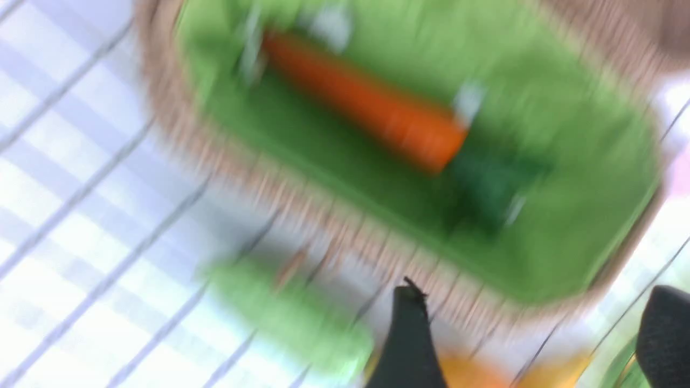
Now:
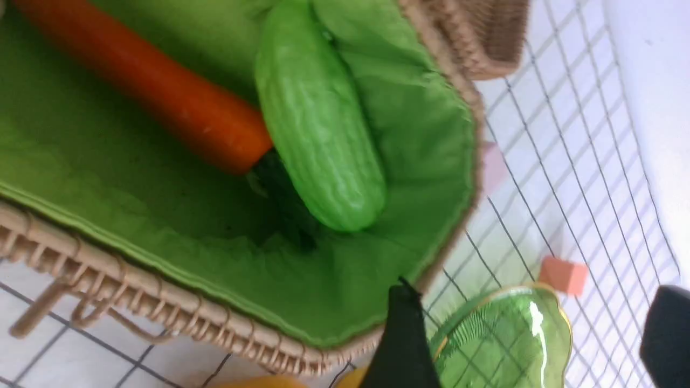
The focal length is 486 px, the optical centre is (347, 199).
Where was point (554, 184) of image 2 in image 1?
out of view
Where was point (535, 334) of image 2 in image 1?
out of view
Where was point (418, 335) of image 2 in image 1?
on the gripper
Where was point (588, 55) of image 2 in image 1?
out of view
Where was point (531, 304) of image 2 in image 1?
out of view
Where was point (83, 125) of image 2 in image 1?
[316, 131]
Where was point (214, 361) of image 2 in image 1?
hidden
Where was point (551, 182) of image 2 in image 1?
out of view
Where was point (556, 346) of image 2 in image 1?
out of view
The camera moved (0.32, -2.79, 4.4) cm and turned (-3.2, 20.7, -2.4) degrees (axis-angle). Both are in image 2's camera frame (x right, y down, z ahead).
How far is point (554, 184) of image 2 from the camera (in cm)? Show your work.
In image 1: out of view, so can't triangulate
Depth ≈ 51.3 cm
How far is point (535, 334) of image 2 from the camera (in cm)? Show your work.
In image 1: out of view, so can't triangulate
Depth ≈ 55.3 cm
